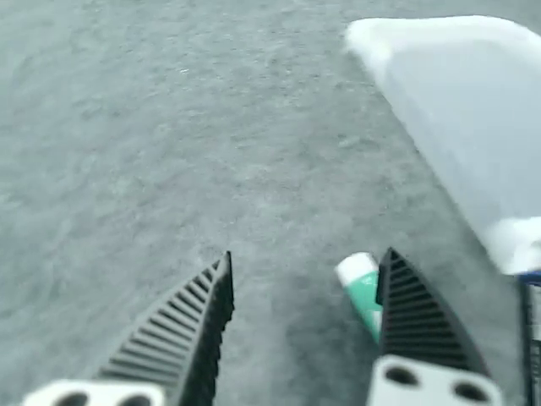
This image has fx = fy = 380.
camera range to the point at (388, 326) (cm): 9.1
range to the point at (189, 65) (cm): 28.6
farther one between the point at (370, 65) and the point at (473, 145): point at (370, 65)
Distance (the point at (10, 109), the point at (370, 65)) (cm): 26.2
the point at (210, 234) distance from viewpoint (cm): 21.7
